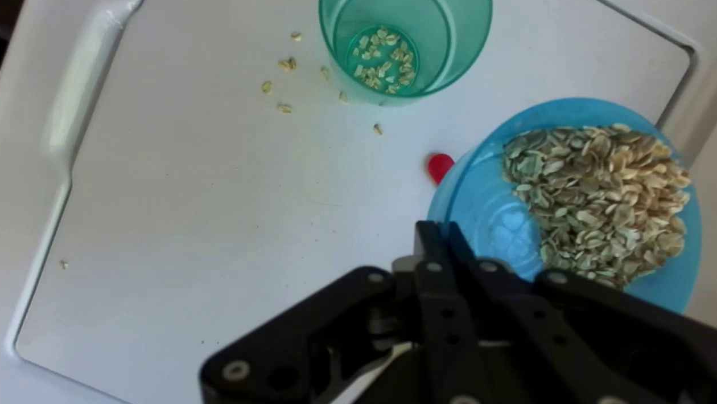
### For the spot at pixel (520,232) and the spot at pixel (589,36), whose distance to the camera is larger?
The spot at pixel (589,36)

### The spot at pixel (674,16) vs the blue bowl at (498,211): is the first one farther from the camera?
Yes

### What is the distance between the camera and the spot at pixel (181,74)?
About 34.5 cm

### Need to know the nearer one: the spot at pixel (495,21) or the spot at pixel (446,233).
The spot at pixel (446,233)

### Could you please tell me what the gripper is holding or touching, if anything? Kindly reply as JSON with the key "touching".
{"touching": "blue bowl"}

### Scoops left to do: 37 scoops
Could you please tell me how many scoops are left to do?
37 scoops

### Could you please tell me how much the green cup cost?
Can't tell from the photo

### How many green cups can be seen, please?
One green cup

